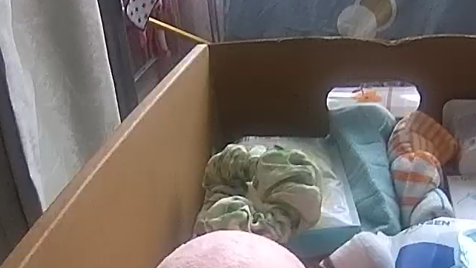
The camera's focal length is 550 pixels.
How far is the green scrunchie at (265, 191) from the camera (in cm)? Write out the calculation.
Actual size ≈ 7.3 cm
Edge pixels: (203, 187), (321, 198)
Size in pixels = sqrt((321 - 203)^2 + (198 - 187)^2) = 119 px
Distance from the camera = focal length * actual size / size in pixels = 550 * 7.3 / 119 = 33.7 cm
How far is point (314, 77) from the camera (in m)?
0.436
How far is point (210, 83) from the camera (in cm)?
42.8
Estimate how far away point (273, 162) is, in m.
0.324
